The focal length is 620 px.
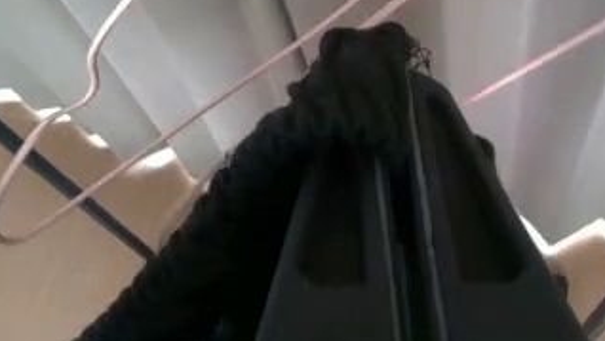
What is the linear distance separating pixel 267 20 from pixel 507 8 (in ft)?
0.97

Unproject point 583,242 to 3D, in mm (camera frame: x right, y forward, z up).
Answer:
(579, 1247, -149)

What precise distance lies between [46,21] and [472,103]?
73.5 centimetres

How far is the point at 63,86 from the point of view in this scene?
133.5 centimetres

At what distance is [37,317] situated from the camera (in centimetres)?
146.2

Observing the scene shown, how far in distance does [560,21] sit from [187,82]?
0.61 meters

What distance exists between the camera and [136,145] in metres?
1.48

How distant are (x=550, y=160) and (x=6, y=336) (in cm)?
122.7

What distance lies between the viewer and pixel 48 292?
1.49 meters

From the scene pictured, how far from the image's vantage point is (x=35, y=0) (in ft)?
3.31

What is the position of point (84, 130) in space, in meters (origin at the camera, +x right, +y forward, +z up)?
(-0.536, 1.559, 0.101)

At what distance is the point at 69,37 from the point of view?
3.594 ft

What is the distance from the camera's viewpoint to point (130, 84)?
114.1cm

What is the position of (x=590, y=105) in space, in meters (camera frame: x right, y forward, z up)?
(0.373, 0.768, 0.083)

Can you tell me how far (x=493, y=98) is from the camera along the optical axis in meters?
0.87

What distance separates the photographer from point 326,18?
0.79m
